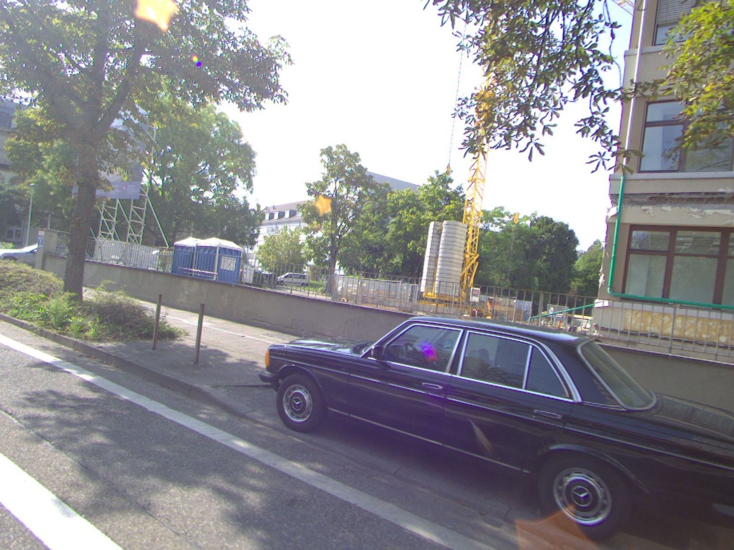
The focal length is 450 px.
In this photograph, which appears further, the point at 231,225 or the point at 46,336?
the point at 231,225

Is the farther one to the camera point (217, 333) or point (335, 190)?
point (335, 190)

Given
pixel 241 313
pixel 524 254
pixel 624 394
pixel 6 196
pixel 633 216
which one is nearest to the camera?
pixel 624 394

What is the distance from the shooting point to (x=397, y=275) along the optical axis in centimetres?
5874

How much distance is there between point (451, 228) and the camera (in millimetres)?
32156

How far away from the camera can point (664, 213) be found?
49.4 ft

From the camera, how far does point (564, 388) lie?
3.53m

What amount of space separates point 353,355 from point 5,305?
8.98 m

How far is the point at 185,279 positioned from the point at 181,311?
95cm

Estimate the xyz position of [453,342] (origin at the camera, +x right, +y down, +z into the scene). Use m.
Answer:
(0.79, 0.60, 4.17)

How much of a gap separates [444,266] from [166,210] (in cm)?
1959

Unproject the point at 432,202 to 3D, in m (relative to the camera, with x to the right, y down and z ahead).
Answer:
(5.59, -5.98, 39.22)

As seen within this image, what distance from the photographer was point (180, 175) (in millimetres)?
30278

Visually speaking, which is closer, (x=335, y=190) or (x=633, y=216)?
(x=633, y=216)

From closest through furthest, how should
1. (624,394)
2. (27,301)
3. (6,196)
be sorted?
(624,394) → (27,301) → (6,196)

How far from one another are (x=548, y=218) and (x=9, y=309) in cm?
6934

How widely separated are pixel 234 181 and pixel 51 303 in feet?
97.7

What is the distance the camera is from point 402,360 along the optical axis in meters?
4.51

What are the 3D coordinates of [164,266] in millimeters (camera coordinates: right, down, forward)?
(-7496, -324, 16633)

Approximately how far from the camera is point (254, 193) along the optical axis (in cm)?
3642

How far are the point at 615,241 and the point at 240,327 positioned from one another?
1269 centimetres

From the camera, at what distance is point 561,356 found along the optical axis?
11.9ft

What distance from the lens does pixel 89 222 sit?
31.3ft
